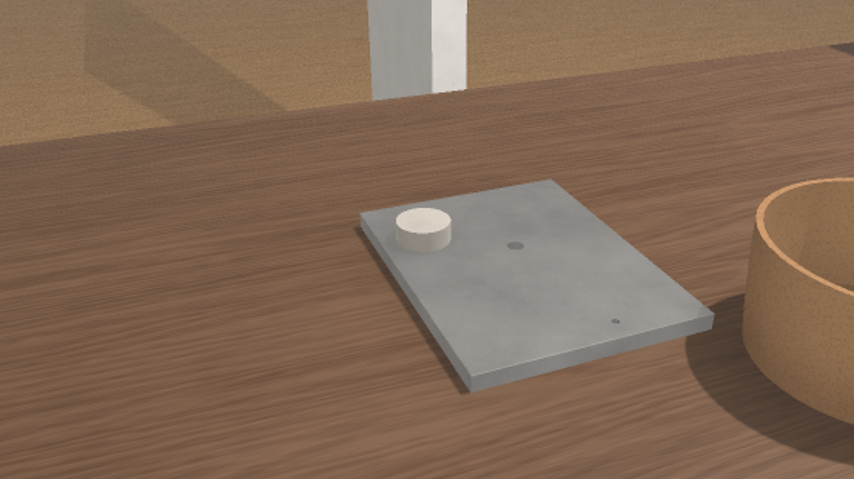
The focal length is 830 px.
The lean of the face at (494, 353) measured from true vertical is 90°.
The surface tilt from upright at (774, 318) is 4°.
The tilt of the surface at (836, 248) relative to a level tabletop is 85°.
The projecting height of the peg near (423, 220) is 1.4 centimetres.
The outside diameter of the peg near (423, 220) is 3.6 centimetres.
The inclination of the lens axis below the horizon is 29°.
